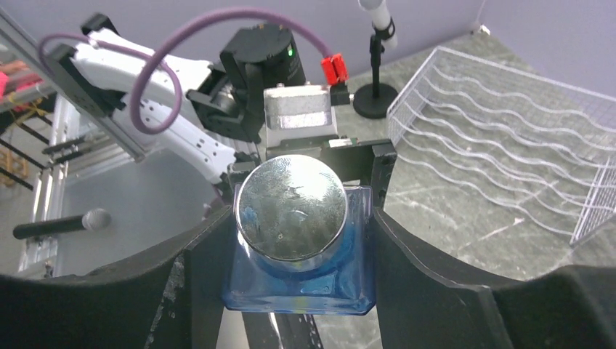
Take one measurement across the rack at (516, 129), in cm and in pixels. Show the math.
Physical size ≈ 27.0 cm
Edges: (484, 197), (544, 78)
Size in the image = √((544 − 484)² + (197 − 78)²) = 133 px
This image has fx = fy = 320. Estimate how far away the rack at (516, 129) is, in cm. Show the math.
Depth = focal length × physical size ÷ size in the image = 320 × 27.0 ÷ 133 = 65.0 cm
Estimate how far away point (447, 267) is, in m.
0.077
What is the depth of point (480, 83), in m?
0.670
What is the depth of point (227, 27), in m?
0.676
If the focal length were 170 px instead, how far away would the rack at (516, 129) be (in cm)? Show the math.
Depth = focal length × physical size ÷ size in the image = 170 × 27.0 ÷ 133 = 34.5 cm
